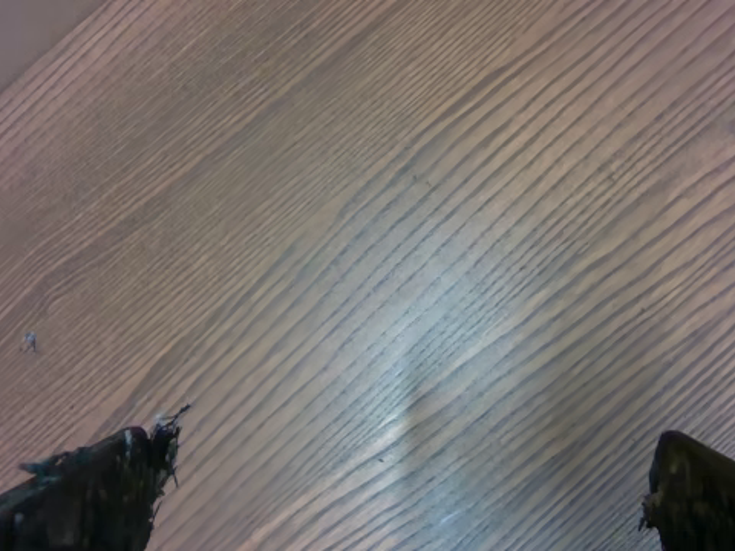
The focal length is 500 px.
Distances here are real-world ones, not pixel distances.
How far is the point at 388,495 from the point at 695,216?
227 millimetres

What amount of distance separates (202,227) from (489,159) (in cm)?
18.7

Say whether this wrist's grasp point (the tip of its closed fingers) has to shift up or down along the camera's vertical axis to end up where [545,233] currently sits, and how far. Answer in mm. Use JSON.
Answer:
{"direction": "up", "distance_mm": 58}

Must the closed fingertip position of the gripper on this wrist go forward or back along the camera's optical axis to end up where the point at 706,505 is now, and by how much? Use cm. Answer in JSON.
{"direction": "back", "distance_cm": 2.1}

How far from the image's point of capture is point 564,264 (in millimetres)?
269

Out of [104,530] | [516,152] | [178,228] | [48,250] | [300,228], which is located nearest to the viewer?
[104,530]

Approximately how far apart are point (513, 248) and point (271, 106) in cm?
18.6

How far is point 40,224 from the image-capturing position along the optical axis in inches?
14.41

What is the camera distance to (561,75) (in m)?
0.29

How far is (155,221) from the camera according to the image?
0.34 m

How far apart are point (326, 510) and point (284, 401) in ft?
0.21

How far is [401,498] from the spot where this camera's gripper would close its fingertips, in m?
0.19

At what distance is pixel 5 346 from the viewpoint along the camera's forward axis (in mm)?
353

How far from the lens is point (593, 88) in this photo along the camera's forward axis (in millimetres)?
284

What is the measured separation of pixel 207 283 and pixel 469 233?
0.547ft

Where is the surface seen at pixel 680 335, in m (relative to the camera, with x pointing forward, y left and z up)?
(0.247, -0.165, -0.032)

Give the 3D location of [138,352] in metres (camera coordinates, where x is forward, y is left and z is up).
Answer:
(0.326, 0.143, -0.049)

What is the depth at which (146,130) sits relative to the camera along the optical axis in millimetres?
359

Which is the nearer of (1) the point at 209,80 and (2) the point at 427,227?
(2) the point at 427,227

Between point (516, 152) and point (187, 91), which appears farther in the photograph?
point (187, 91)

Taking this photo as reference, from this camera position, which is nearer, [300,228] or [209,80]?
[300,228]

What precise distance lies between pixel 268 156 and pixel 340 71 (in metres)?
0.07

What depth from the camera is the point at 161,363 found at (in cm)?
32.1

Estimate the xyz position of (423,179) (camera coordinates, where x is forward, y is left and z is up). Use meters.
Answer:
(0.300, -0.034, 0.058)

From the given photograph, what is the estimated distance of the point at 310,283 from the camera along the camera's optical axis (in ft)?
1.00

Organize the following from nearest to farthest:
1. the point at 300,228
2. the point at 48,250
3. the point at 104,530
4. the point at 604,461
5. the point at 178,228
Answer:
the point at 104,530
the point at 604,461
the point at 300,228
the point at 178,228
the point at 48,250

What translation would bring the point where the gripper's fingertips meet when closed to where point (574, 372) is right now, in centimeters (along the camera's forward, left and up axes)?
(16.3, -10.3, -1.8)
